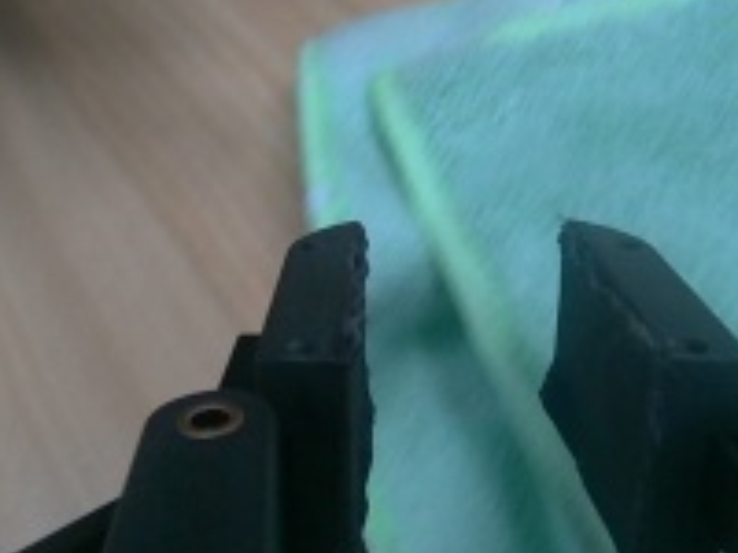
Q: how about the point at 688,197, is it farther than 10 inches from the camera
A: nope
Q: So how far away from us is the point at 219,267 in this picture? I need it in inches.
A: 7.5
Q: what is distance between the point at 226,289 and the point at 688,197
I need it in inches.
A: 4.1
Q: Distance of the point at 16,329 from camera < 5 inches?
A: nope
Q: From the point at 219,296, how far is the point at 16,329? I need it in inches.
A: 2.0
